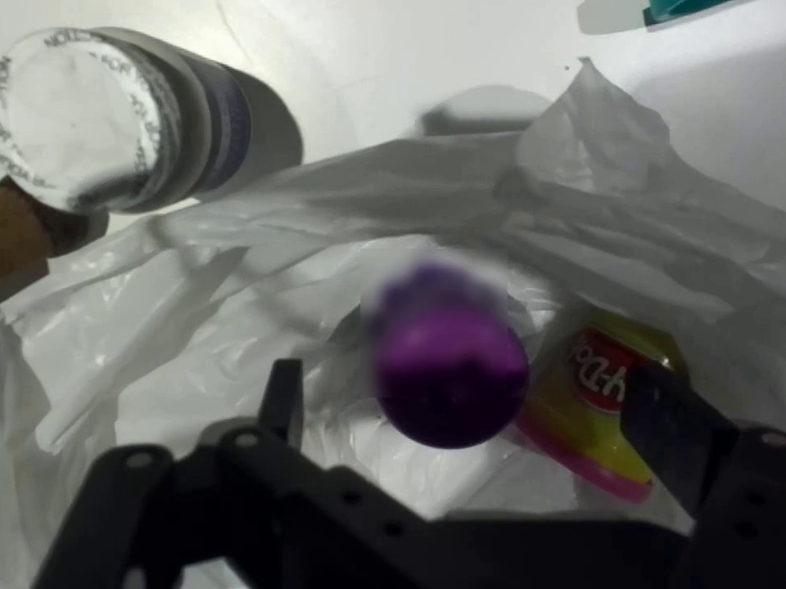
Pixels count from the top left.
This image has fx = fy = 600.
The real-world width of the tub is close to 4 cm.
